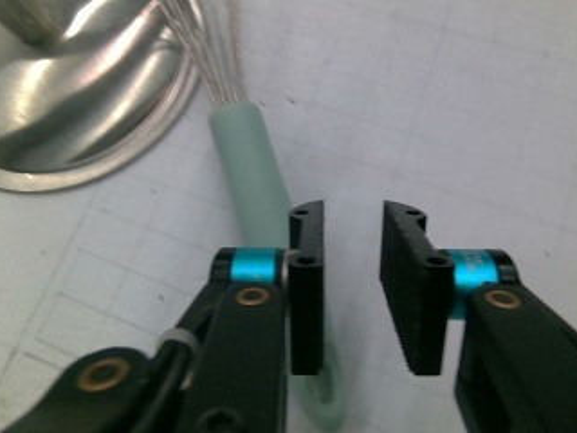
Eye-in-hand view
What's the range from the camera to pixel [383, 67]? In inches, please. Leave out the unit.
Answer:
7.1
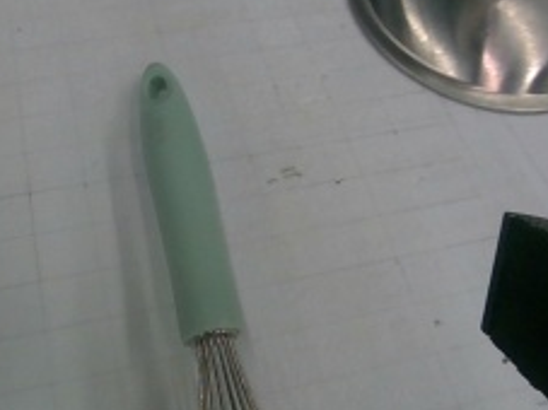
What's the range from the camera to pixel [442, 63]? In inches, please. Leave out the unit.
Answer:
10.8
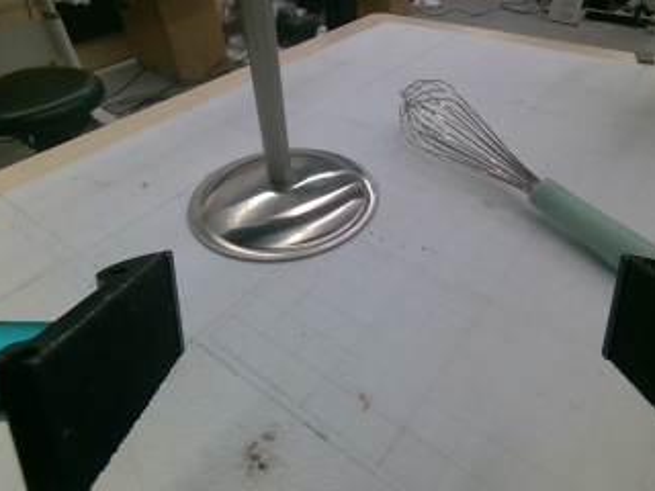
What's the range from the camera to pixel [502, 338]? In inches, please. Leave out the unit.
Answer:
9.7
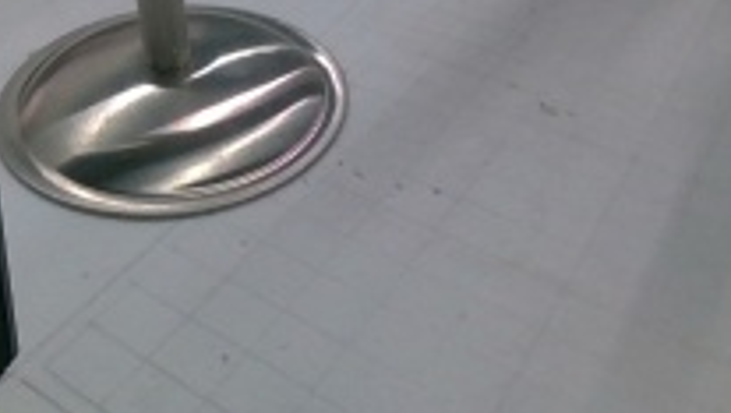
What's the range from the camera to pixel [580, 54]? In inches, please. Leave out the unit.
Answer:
14.4
